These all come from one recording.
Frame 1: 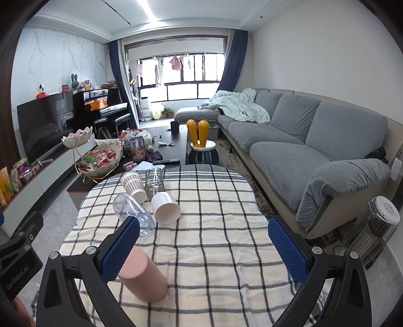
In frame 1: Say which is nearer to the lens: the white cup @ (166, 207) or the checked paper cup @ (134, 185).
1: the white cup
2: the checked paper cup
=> 1: the white cup
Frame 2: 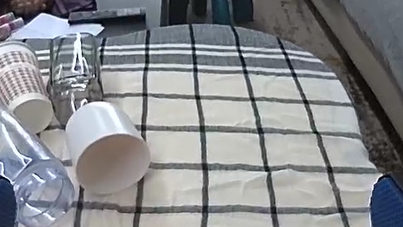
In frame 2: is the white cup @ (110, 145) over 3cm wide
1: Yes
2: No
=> 1: Yes
